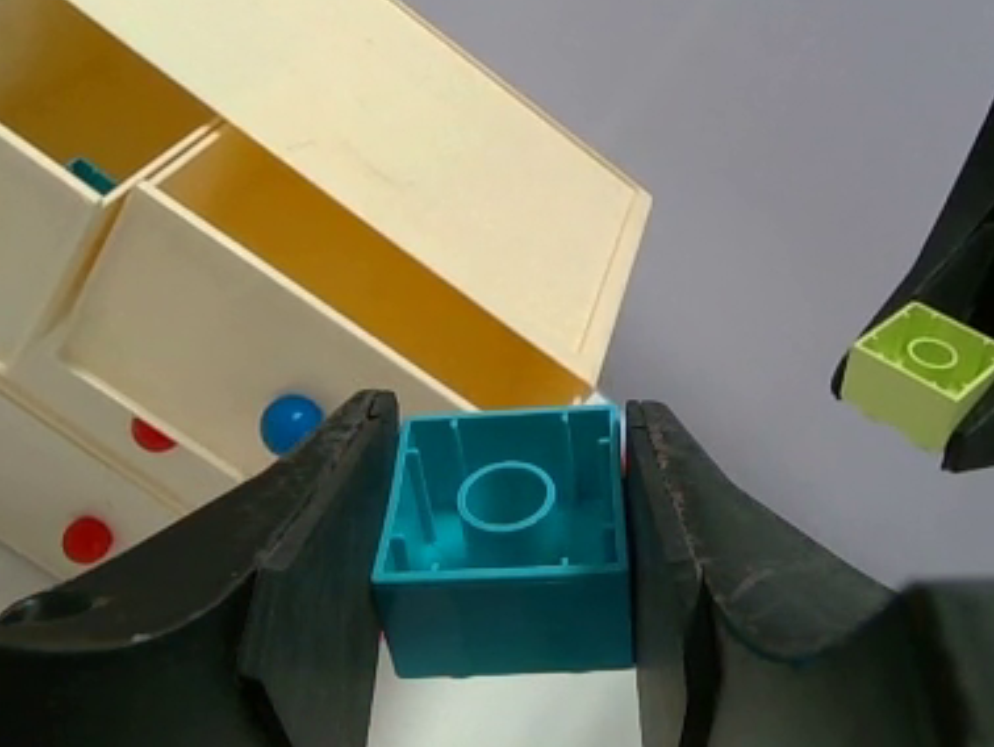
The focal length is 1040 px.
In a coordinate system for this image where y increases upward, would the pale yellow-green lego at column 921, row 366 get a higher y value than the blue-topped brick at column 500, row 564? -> yes
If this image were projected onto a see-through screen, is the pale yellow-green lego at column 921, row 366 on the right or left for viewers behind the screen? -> left
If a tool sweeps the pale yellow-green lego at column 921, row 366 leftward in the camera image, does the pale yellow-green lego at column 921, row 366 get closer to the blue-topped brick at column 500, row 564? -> yes
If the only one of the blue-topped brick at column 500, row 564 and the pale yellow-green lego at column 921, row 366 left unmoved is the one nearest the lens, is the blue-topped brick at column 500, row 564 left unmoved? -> yes
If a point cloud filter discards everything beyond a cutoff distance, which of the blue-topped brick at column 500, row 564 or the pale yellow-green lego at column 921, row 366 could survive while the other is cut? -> the blue-topped brick
